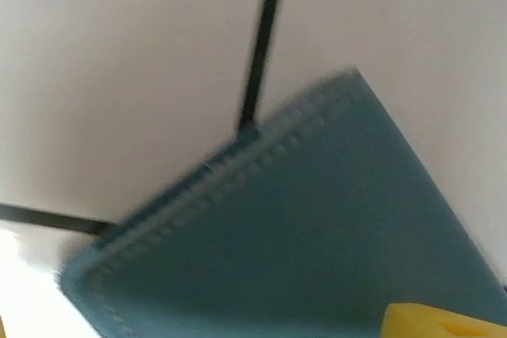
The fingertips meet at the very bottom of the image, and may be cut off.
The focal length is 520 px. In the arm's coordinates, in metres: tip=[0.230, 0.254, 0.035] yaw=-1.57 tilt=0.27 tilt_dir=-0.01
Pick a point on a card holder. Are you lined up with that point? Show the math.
Card holder: at (312, 258)
Where the gripper would land: (191, 287)
Error right in the image ~ 0.026 m
Error up in the image ~ 0.006 m
Image right, in the arm's axes = (cos(yaw), sin(yaw)) = (cos(-1.57), sin(-1.57)) = (0.001, -1.000)
Image up, in the arm's axes = (-sin(yaw), cos(yaw)) = (1.000, 0.001)
Move = error right * image right + error up * image up = 0.026 * (0.001, -1.000) + 0.006 * (1.000, 0.001) = (0.006, -0.026) m
Target = tip + move = (0.230, 0.254) + (0.006, -0.026) = (0.236, 0.228) m
Length of the move = sqrt(0.006**2 + (-0.026)**2) = 0.027 m
Lined up (within 0.02 m)? 0.027 >= 0.02, so no
